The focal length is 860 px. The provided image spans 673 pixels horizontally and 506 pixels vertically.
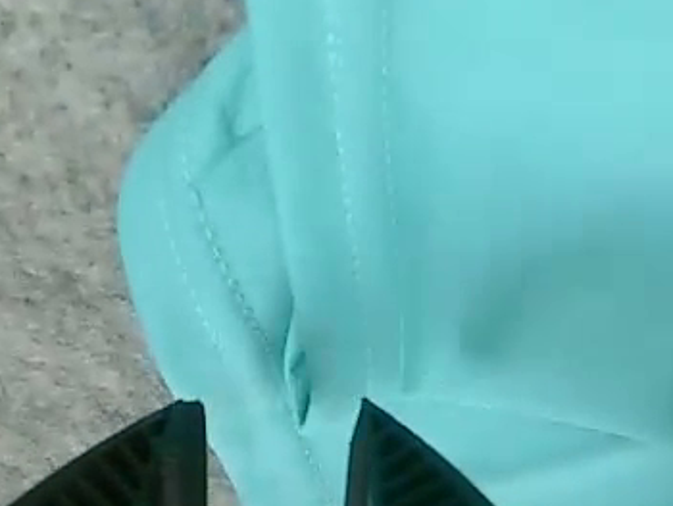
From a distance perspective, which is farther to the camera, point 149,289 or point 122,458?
point 149,289

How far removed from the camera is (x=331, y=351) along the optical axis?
0.148 metres

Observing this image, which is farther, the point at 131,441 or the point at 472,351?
the point at 472,351

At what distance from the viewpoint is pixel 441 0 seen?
0.116 metres

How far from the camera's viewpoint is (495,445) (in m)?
0.156

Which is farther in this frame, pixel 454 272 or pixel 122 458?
pixel 454 272

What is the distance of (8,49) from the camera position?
0.420ft

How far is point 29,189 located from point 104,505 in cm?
6.1

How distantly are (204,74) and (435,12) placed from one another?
3.4 centimetres

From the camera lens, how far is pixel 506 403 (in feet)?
0.497

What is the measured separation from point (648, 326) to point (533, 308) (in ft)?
0.058

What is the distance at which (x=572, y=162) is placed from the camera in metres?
0.126

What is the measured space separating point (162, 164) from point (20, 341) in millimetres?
56

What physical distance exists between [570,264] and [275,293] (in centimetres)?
4.7

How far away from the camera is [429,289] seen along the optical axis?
0.465 feet

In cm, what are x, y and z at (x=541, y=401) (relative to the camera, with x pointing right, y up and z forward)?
(3.5, -2.5, 15.0)

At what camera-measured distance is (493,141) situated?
0.415ft

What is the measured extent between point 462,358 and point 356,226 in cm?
3.1

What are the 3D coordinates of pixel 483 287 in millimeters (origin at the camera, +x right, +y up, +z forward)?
(23, -6, 140)

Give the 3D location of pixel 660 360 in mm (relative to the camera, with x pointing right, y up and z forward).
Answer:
(51, -17, 143)

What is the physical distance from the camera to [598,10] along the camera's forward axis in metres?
0.114
